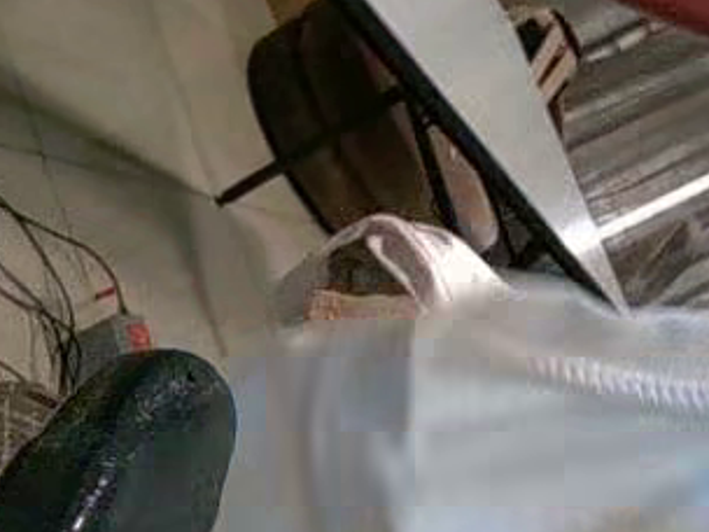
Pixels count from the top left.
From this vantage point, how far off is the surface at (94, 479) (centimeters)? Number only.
7.1

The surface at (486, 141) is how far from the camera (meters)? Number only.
0.967

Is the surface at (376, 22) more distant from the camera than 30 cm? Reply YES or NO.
YES

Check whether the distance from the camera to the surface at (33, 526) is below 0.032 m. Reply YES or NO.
NO

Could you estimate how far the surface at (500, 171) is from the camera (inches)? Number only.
38.7

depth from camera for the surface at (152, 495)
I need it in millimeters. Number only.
79

